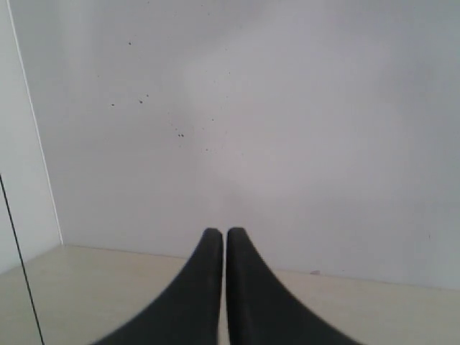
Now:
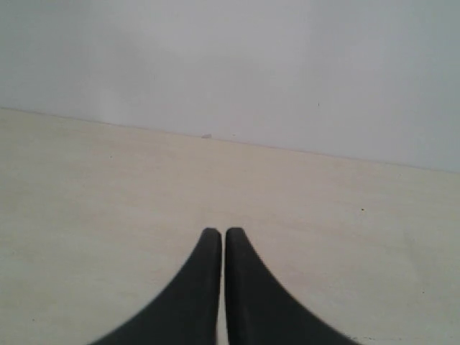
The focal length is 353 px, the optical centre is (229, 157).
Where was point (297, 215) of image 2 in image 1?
out of view
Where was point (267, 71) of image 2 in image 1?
[365, 211]
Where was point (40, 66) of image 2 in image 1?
[167, 220]
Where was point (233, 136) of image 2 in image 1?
[342, 273]
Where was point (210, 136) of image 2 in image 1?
[318, 274]
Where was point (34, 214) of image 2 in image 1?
out of view
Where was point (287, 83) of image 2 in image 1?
[389, 220]
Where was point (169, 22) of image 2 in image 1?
[270, 177]
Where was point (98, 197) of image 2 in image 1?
out of view
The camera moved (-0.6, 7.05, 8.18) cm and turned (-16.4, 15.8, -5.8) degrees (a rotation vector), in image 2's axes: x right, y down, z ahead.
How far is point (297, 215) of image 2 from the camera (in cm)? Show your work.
Same point in image 1: out of view, so can't triangulate
Estimated depth ≈ 49.2 cm
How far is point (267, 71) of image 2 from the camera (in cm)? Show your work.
Same point in image 1: (365, 211)
Lens distortion: small
Without the rotation = (365, 211) rotated by (16.4, -15.8, 5.8) degrees = (260, 116)
Disparity in y = 116 − 71 = 45 px
Pixels from centre = 116 − 157 = -41 px
Depth = (focal length × move down − pixels from centre × move ahead) ÷ disparity = (353 × 7.05 − (-41) × 8.18) ÷ 45 = (2488.65 − (-335.38)) ÷ 45 = 2824.03 ÷ 45 = 62.8 cm
